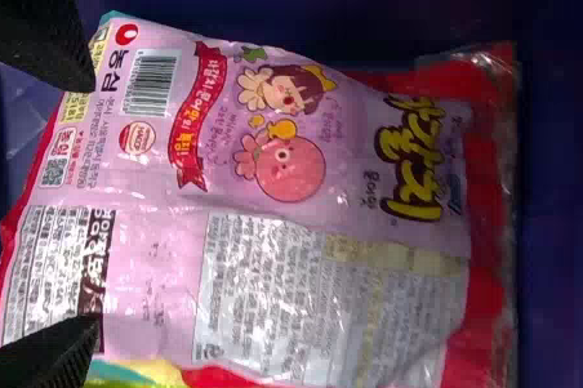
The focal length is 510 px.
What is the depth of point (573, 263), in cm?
18.9
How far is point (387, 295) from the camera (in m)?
0.201
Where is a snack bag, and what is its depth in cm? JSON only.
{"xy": [285, 281], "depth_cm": 19.3}
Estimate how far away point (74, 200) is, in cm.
19.5
